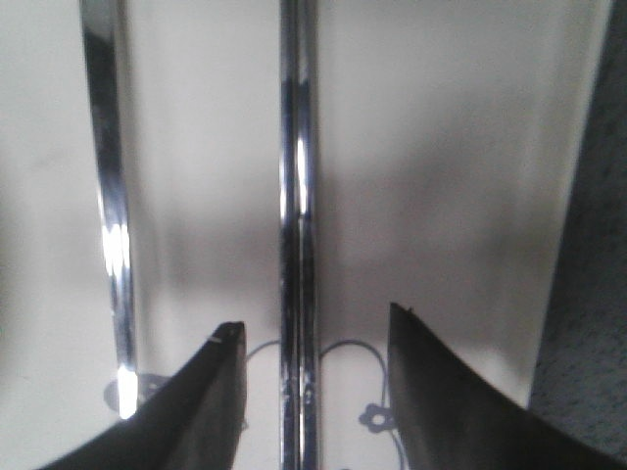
[request] How far into the scene is the spot at pixel (377, 50), counting from the camera?
[reply] About 4.9 inches
[request] Please determine how far apart the spot at pixel (80, 67) and the spot at pixel (396, 236) are.
[reply] About 3.8 inches
[request] Can you tell how far the spot at pixel (396, 236) is from the camera?
[reply] About 5.5 inches
[request] Camera distance of the spot at pixel (294, 166)?
[reply] About 5.2 inches
[request] Estimate depth: the spot at pixel (528, 394).
[reply] About 6.1 inches
